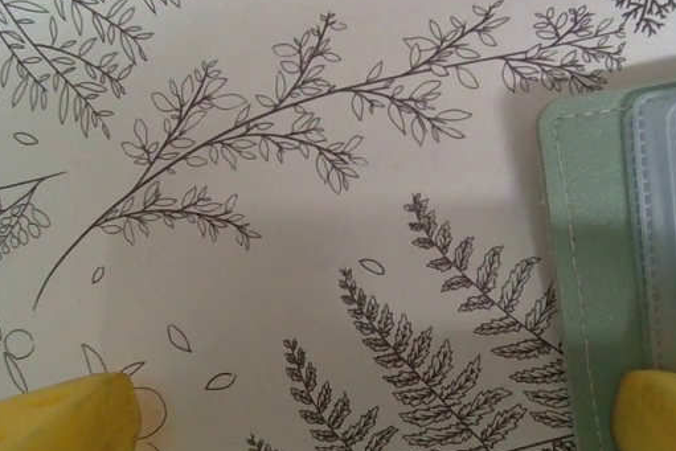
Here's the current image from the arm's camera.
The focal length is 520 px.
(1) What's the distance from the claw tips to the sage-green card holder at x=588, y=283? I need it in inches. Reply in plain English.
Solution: The separation between the fingertips and the sage-green card holder at x=588, y=283 measures 1.6in.
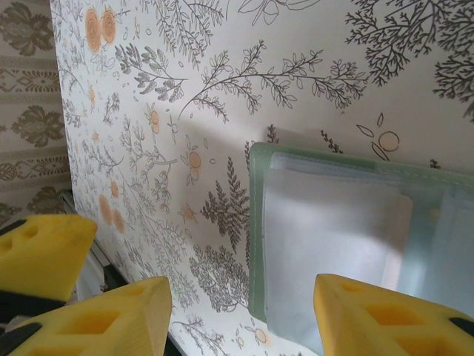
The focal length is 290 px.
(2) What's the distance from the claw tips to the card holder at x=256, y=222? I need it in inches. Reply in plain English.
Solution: The separation between the fingertips and the card holder at x=256, y=222 measures 2.4in.
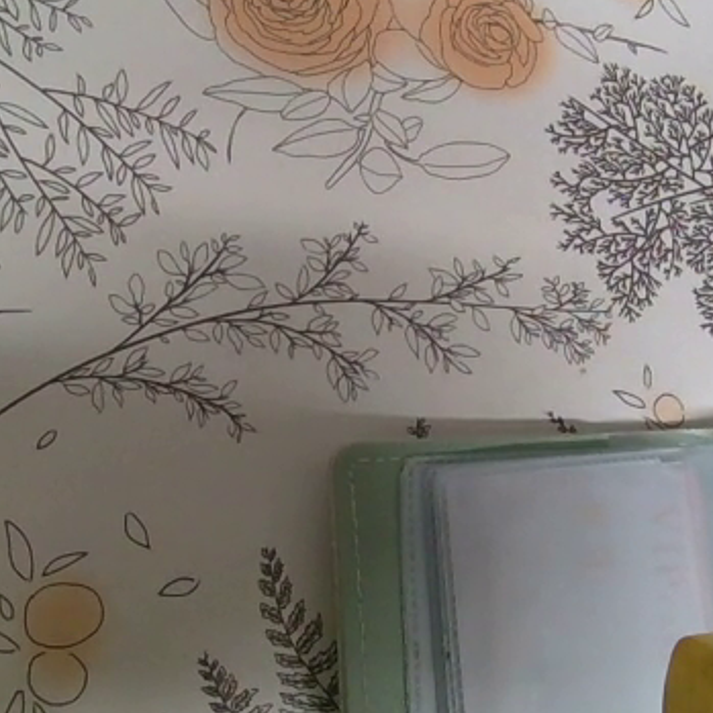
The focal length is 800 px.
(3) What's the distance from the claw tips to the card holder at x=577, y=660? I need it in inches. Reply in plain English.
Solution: The separation between the fingertips and the card holder at x=577, y=660 measures 2.8in.
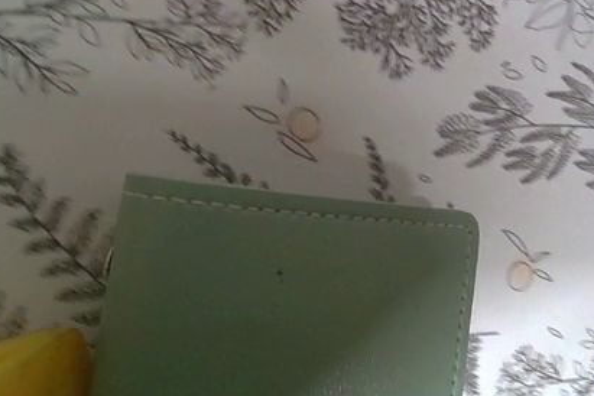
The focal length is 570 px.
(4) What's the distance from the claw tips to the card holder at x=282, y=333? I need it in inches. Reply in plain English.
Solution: The separation between the fingertips and the card holder at x=282, y=333 measures 0.6in.
